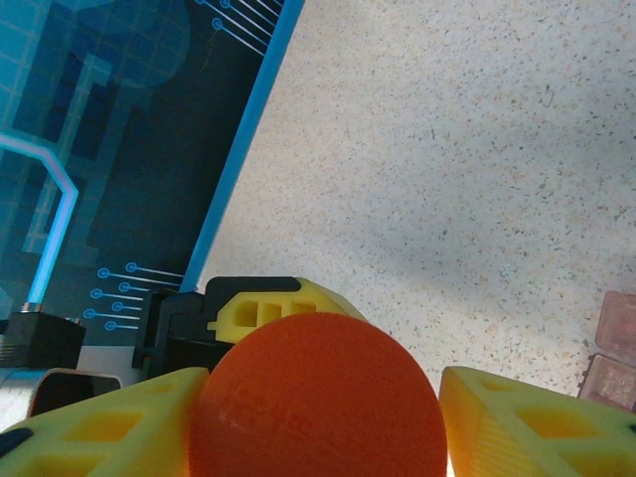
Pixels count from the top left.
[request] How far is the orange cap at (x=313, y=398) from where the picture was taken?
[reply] Looks like 3.1 inches.
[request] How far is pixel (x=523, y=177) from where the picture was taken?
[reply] Looks like 12.2 inches.
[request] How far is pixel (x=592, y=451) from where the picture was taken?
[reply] Looks like 2.2 inches.
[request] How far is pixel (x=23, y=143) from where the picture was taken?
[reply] Looks like 20.5 inches.
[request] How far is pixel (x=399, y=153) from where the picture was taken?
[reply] Looks like 16.0 inches.
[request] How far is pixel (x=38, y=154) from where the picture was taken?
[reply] Looks like 21.0 inches.
